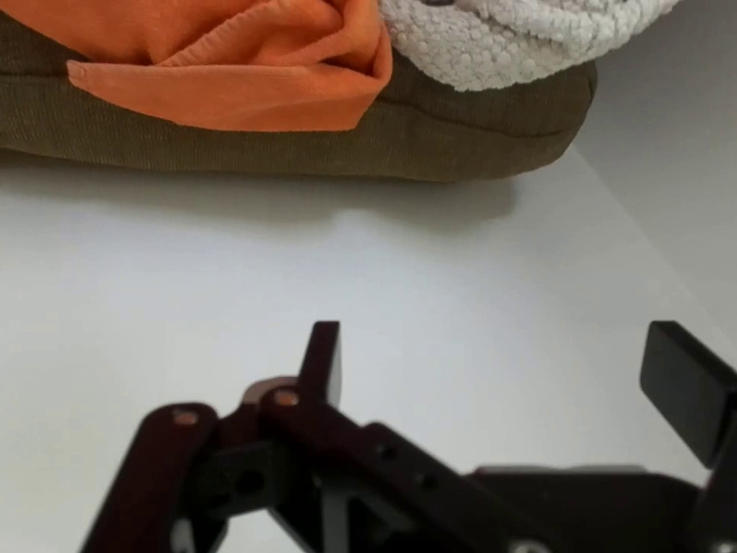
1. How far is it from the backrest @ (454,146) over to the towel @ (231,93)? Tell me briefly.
Roughly 28.7 centimetres.
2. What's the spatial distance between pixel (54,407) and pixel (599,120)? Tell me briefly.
About 84.4 centimetres, straight-line.
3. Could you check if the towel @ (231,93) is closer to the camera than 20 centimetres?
no
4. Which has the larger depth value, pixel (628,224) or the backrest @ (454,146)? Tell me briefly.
Pixel (628,224).
